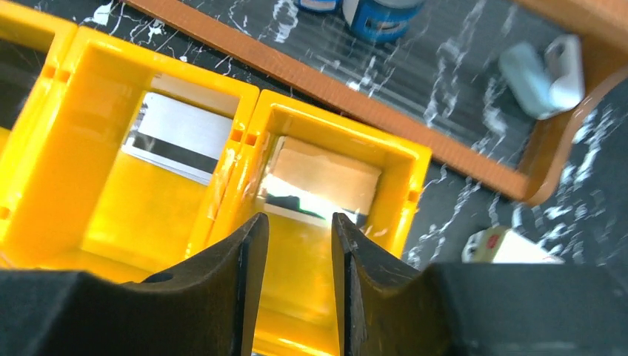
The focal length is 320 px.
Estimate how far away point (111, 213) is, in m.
0.263
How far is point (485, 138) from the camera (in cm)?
29.7
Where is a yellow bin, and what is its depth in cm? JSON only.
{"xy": [109, 216], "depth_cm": 26.2}
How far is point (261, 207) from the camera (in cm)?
26.9
